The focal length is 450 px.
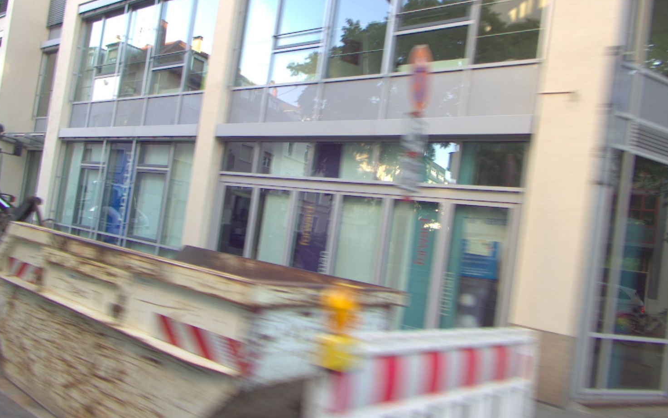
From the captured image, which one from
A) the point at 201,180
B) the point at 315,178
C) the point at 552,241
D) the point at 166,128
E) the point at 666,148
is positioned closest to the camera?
the point at 552,241

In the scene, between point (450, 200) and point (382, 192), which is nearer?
point (450, 200)

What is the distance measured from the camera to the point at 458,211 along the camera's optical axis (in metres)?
6.44

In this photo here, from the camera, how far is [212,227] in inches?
344

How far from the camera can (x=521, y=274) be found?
5587mm

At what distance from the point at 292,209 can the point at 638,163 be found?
202 inches

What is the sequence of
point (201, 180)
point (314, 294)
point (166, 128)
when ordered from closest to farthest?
point (314, 294), point (201, 180), point (166, 128)

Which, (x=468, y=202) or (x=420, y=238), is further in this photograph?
(x=420, y=238)

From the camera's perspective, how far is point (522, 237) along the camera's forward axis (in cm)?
578

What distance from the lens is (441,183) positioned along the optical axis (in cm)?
662

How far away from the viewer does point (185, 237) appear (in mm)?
8829

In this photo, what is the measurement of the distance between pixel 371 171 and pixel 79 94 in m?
9.72

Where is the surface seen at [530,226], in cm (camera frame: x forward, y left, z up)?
(561, -240, -21)

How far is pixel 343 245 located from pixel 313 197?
3.37 feet

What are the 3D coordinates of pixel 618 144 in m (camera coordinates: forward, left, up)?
(3.64, -2.23, 0.48)

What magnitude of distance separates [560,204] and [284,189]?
173 inches

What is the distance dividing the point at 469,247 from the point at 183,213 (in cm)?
611

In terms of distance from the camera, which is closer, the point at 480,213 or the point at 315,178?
the point at 480,213

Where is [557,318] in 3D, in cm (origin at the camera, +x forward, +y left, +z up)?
(531, -261, -123)

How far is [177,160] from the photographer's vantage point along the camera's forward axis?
975 centimetres

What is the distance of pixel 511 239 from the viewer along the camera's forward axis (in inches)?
233

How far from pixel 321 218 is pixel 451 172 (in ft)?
7.59

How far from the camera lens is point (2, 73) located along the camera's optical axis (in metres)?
14.5
